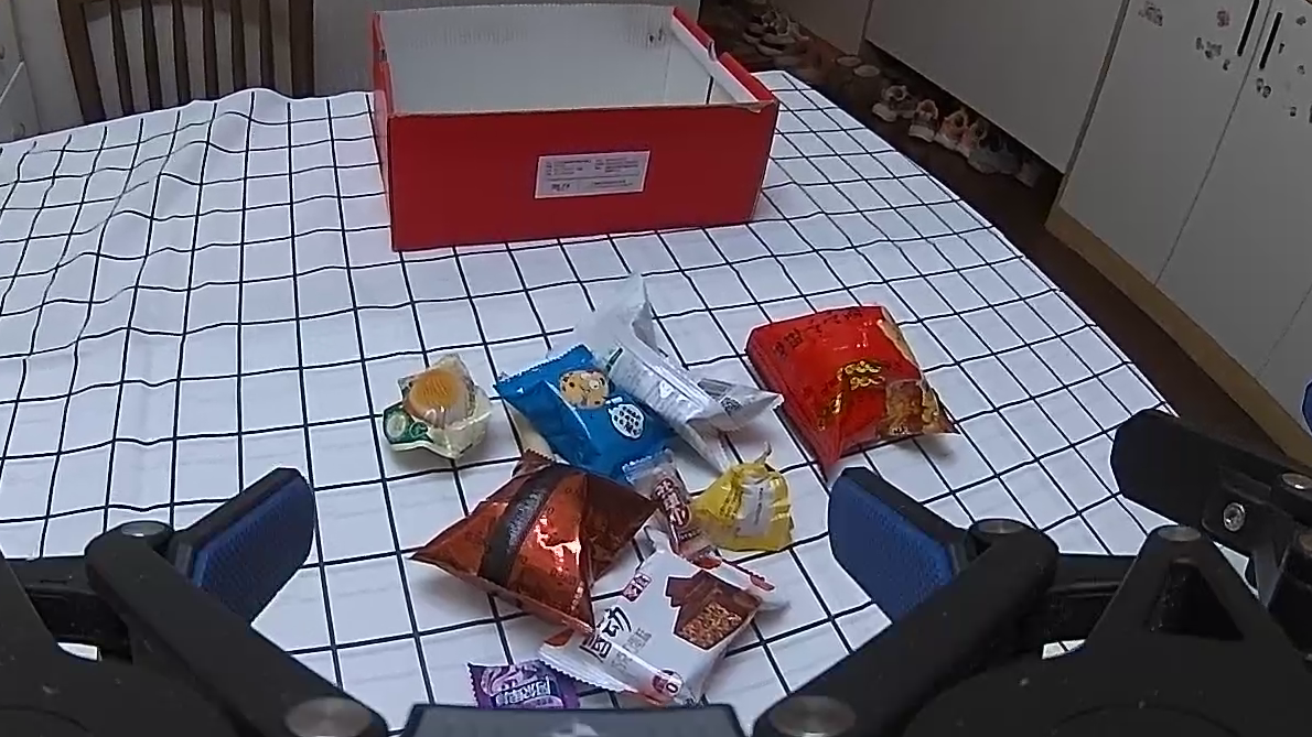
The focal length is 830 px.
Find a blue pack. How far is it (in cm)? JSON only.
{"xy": [595, 427], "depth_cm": 41.3}
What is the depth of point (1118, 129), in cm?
185.5
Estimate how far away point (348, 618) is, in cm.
34.7
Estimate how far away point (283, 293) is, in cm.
53.0
